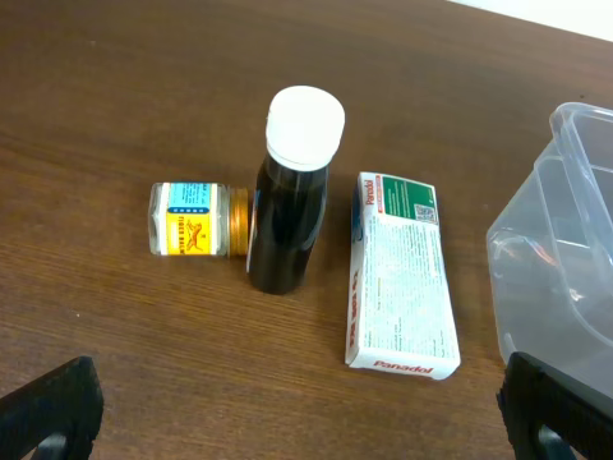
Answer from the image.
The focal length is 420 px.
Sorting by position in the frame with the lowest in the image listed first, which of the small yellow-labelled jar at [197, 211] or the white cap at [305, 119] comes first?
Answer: the small yellow-labelled jar
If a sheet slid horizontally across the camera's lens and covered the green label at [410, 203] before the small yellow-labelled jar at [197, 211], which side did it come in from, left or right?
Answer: right
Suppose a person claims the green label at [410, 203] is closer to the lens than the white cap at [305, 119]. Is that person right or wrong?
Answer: wrong
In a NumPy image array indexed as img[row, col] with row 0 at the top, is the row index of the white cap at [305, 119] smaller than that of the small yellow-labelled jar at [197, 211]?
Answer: yes
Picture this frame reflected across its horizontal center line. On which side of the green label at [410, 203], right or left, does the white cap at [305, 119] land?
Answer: left
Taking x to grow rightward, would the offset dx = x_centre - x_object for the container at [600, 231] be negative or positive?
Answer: negative
